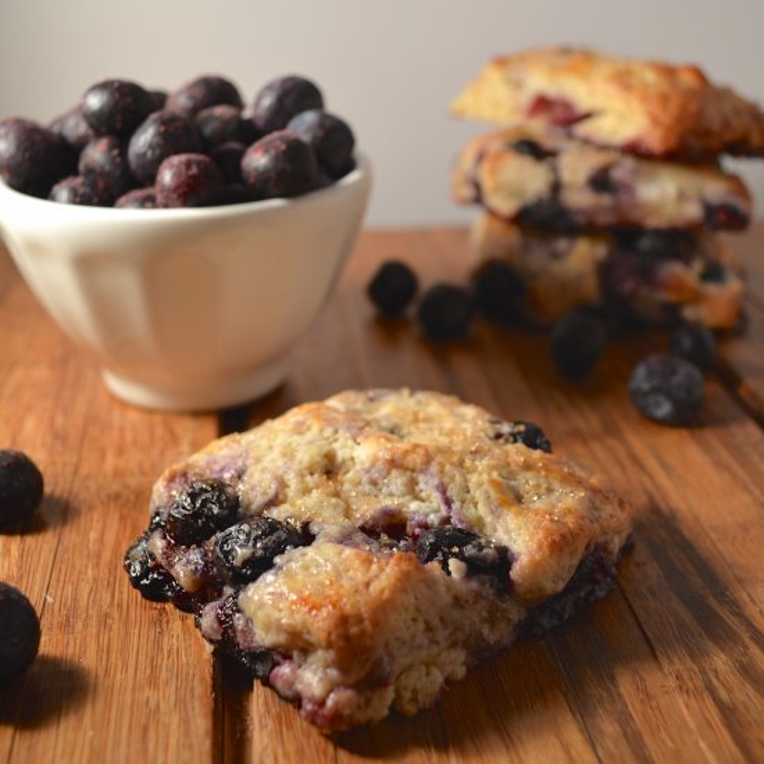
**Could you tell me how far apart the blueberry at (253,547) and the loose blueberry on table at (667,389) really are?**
12.1 centimetres

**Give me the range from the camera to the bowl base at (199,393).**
35.6 centimetres

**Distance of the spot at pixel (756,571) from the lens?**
30.2 centimetres

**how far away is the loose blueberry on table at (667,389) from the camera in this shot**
35.8 centimetres

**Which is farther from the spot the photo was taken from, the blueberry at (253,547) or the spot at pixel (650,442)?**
the spot at pixel (650,442)

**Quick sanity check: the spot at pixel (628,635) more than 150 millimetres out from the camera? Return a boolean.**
true

